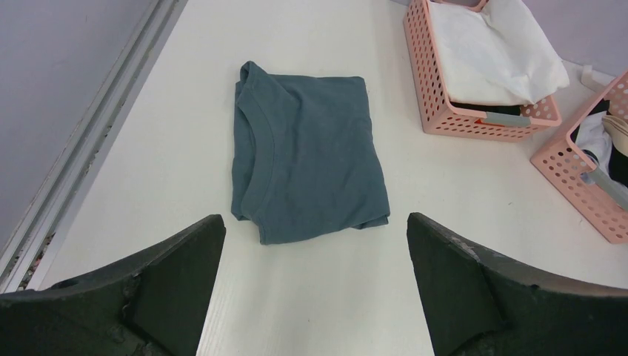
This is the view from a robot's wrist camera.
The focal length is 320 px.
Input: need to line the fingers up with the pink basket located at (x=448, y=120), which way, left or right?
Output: right
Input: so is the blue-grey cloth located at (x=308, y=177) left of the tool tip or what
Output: yes
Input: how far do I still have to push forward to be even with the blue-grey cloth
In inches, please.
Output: 7.6
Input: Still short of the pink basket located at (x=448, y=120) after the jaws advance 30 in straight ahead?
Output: no
